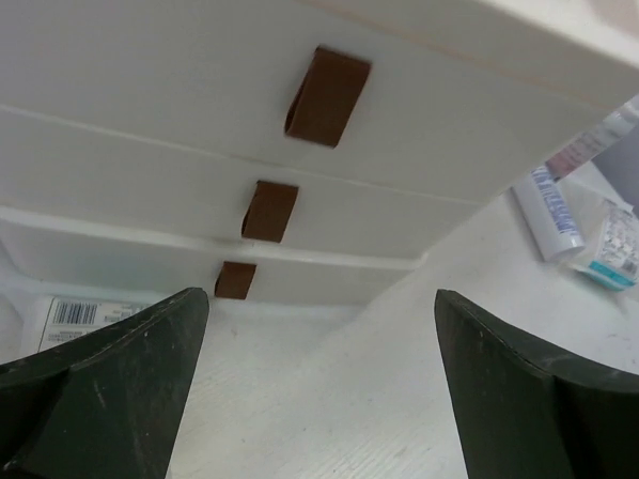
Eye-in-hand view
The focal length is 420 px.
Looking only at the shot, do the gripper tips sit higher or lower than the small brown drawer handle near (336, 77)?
lower
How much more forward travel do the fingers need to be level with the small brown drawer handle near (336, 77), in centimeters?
5.6 cm
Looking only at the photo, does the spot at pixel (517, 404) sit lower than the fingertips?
yes
